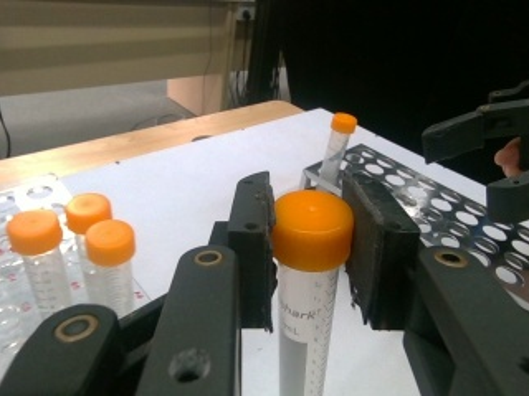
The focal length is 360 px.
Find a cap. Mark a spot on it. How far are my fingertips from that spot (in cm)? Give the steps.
Where the fingertips would meet: pixel (299, 221), depth ≈ 11.4 cm
Cap: pixel (109, 236), depth ≈ 16.0 cm
Forward = object depth - fingertip depth = 16.0 - 11.4 = 4.6 cm
Right of the fingertips ≈ -8.1 cm
Down from the fingertips ≈ 1.0 cm
Distance = √(forward² + right² + down²) = √(4.6² + (-8.1)² + 1.0²) = 9.4 cm
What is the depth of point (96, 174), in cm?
40.2
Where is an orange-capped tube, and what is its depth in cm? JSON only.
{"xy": [311, 231], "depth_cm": 8.4}
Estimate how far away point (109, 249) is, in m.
0.16
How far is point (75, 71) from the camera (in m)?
1.42
